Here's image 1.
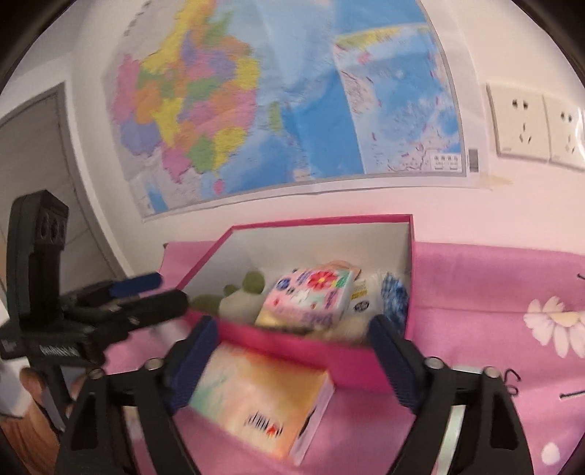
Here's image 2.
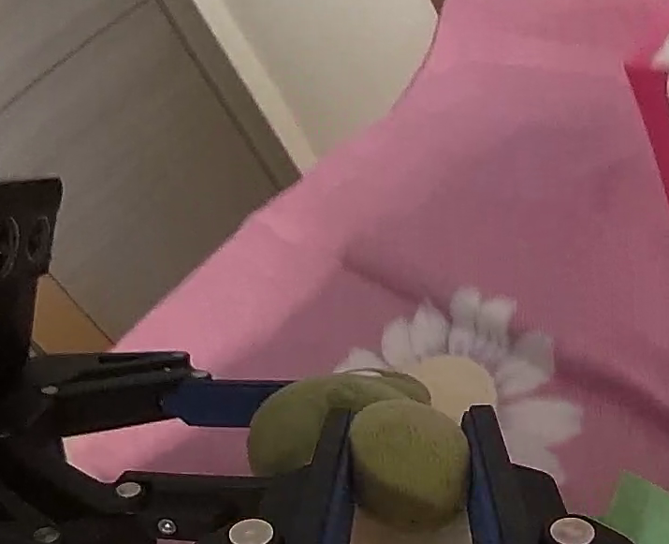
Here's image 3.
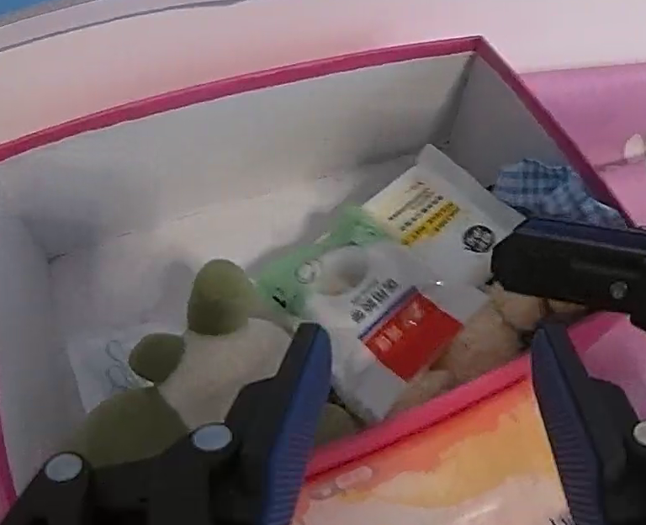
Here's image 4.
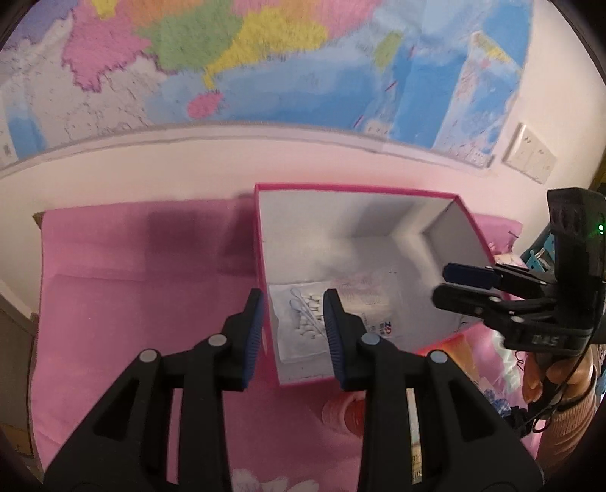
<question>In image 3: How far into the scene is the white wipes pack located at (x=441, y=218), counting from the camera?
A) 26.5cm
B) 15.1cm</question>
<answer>A</answer>
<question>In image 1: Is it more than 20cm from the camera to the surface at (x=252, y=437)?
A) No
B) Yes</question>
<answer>A</answer>
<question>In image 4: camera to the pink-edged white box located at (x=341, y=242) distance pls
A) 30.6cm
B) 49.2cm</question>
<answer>A</answer>
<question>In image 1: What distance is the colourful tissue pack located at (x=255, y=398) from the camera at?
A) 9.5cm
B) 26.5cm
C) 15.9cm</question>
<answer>C</answer>
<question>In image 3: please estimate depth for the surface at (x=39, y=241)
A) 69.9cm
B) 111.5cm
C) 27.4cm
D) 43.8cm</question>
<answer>C</answer>
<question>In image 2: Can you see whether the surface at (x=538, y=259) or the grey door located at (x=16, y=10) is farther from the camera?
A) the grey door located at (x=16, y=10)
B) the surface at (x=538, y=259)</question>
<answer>A</answer>
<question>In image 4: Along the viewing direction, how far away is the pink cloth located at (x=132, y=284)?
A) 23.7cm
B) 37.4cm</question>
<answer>A</answer>
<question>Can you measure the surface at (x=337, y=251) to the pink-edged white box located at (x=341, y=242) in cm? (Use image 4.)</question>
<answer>1.6cm</answer>
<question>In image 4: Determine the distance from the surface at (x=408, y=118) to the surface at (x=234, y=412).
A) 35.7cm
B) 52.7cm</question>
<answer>A</answer>
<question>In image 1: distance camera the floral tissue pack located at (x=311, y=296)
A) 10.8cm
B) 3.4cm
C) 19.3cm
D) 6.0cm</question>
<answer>C</answer>
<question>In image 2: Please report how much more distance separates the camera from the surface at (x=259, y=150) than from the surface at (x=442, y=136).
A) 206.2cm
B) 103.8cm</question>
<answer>B</answer>
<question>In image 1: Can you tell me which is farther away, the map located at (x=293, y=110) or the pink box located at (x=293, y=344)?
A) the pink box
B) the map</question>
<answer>B</answer>
